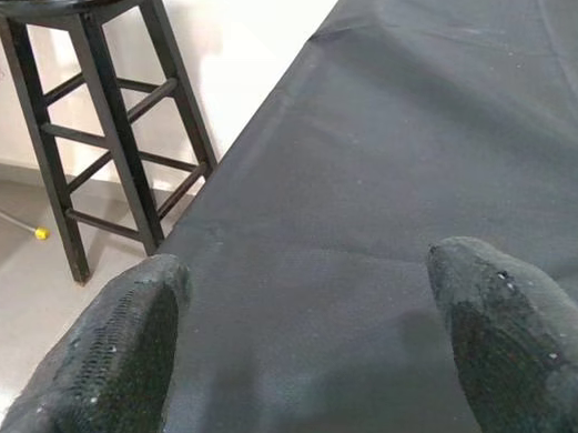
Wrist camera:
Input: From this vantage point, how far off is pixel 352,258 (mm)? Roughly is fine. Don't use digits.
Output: One hundred ninety-two millimetres
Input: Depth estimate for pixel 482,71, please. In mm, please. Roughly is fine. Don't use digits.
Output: Two hundred ninety-four millimetres
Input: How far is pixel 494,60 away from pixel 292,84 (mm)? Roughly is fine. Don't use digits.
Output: One hundred thirty-six millimetres
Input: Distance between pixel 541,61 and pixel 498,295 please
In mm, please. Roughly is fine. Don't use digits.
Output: Two hundred eighty-five millimetres
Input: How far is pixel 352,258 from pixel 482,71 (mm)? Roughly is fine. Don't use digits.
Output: One hundred eighty millimetres
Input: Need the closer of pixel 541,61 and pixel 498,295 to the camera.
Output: Pixel 498,295
